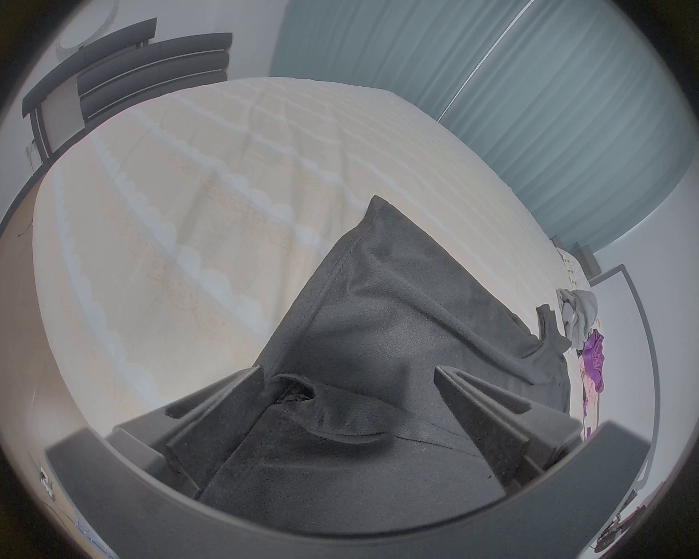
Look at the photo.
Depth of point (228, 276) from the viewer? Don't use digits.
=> Eleven centimetres
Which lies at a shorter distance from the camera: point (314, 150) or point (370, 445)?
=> Point (370, 445)
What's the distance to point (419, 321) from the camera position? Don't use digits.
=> Fifteen centimetres
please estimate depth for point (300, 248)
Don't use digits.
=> Fourteen centimetres
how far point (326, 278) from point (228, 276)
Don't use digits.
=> Seven centimetres
